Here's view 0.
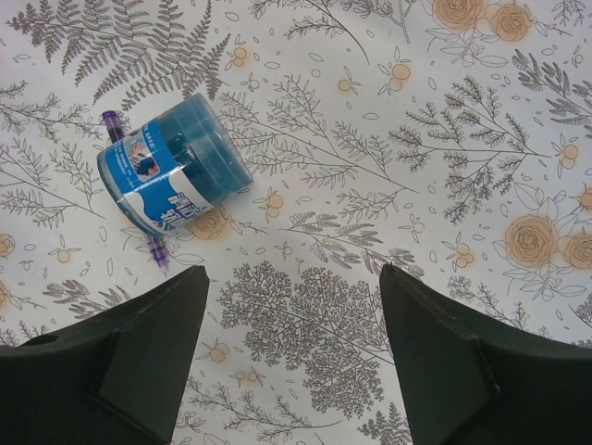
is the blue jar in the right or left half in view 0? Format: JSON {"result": "left"}
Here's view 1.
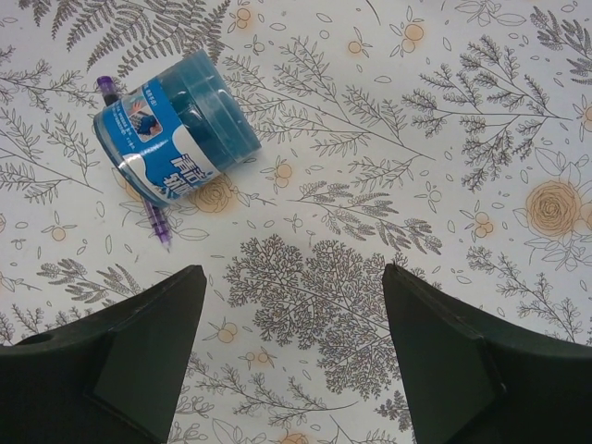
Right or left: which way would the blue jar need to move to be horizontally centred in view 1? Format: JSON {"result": "right"}
